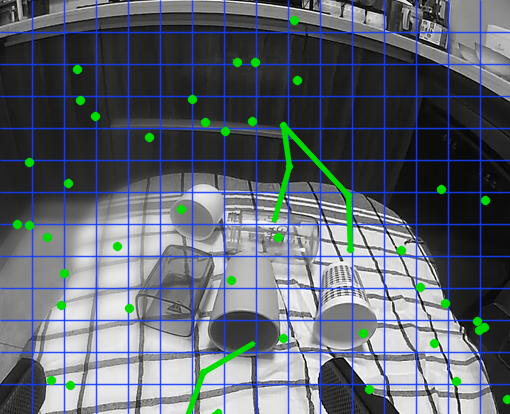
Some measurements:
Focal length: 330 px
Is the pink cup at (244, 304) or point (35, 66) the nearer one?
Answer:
pink cup at (244, 304)
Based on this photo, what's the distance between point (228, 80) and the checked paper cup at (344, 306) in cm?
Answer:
80.1
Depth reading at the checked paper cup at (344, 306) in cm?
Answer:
33.3
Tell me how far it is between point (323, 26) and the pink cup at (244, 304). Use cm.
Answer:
85.4
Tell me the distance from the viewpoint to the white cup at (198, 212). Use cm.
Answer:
45.3
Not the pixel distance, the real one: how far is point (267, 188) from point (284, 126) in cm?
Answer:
48.5
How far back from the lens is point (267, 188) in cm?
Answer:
62.5
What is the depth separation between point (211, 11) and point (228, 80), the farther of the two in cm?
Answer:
14.5
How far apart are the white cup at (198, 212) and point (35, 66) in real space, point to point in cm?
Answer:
85.4
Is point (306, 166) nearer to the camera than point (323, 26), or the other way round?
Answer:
point (323, 26)
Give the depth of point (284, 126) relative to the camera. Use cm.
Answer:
104.8
